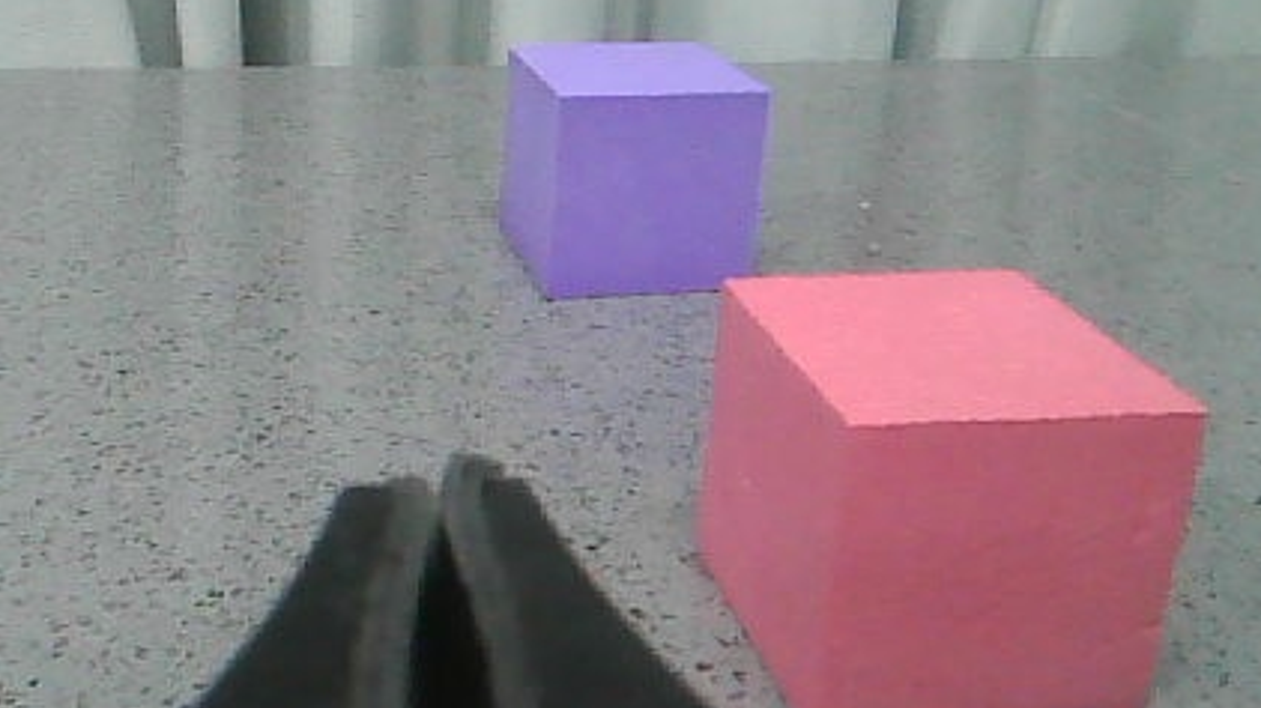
> For this image, determine the depth of the pink-red block at pixel <942, 494>. Roughly is fine.
229 millimetres
> open gripper how much for the purple block at pixel <634, 165>? Roughly is fine.
79 millimetres
> i need the depth for the purple block at pixel <634, 165>
Roughly is fine.
402 millimetres
